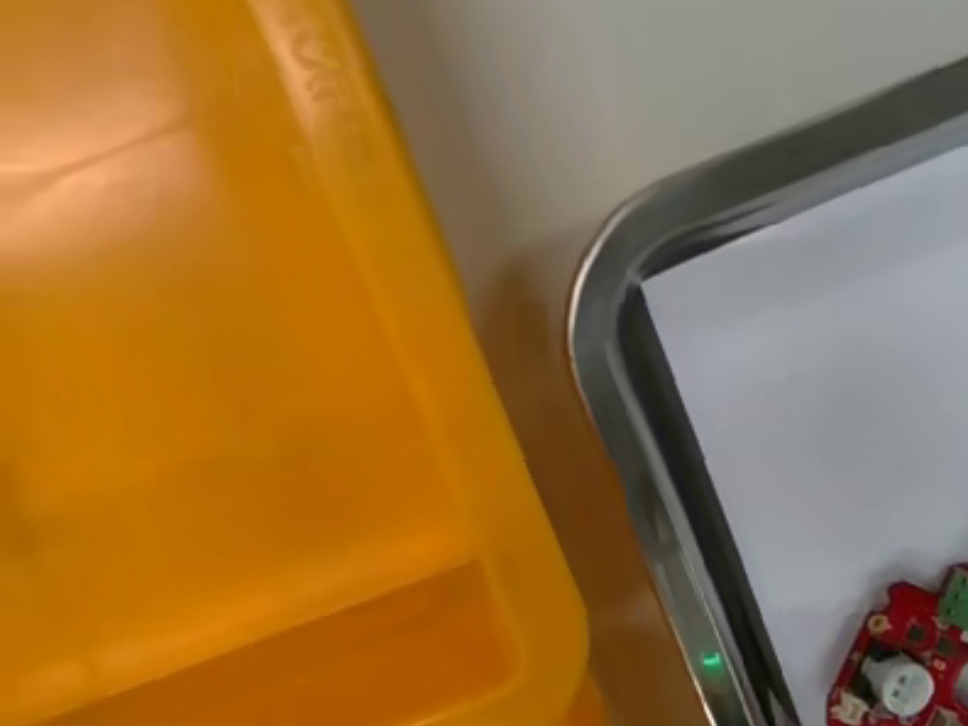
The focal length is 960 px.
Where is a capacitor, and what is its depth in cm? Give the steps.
Position in the image: (903, 685)
Edge pixels: (876, 658), (926, 708)
Span in pixels = sqrt((926 - 876)^2 + (708 - 658)^2) = 71 px
Actual span ≈ 2.0 cm
Distance from the camera = focal length * actual span / span in pixels = 960 * 2.0 / 71 = 27.0 cm
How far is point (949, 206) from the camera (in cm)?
26.2
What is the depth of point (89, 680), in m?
0.28
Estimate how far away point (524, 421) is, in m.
0.27
